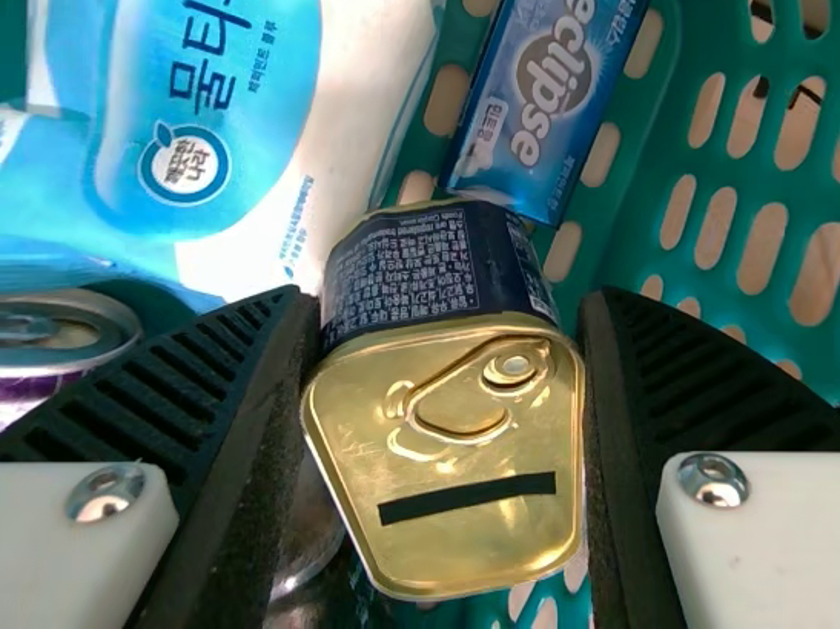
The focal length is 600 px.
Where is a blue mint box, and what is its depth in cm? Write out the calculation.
Position in the image: (573, 6)
Endpoints: (483, 50), (608, 97)
Apparent size = sqrt((608 - 483)^2 + (97 - 50)^2) = 134 px
Real size ≈ 3.8 cm
Distance = focal length * real size / apparent size = 600 * 3.8 / 134 = 17.0 cm
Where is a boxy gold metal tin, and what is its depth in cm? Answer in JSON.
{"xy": [444, 425], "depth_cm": 12.2}
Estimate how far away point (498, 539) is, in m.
0.144
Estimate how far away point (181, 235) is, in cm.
14.2
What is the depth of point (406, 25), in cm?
14.1
